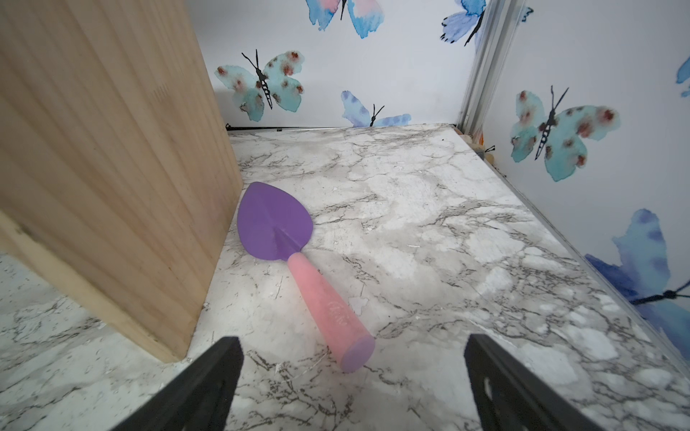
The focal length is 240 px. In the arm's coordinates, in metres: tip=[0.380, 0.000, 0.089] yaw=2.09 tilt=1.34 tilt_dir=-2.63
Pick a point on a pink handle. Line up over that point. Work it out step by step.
Pink handle: pixel (350, 342)
Going straight down, the gripper lands at: (345, 413)
Error right in the image: about 0.002 m
Error up in the image: about 0.023 m
Image right, in the arm's axes = (cos(yaw), sin(yaw)) = (cos(2.09), sin(2.09)) = (-0.496, 0.868)
Image up, in the arm's axes = (-sin(yaw), cos(yaw)) = (-0.868, -0.496)
Move = error right * image right + error up * image up = 0.002 * (-0.496, 0.868) + 0.023 * (-0.868, -0.496) = (-0.021, -0.010) m
New position = tip + move = (0.380, 0.000) + (-0.021, -0.010) = (0.359, -0.010) m
Distance to move = sqrt((-0.021)^2 + (-0.010)^2) = 0.023 m
Already lined up (within 0.02 m)? 0.023 >= 0.02, so no
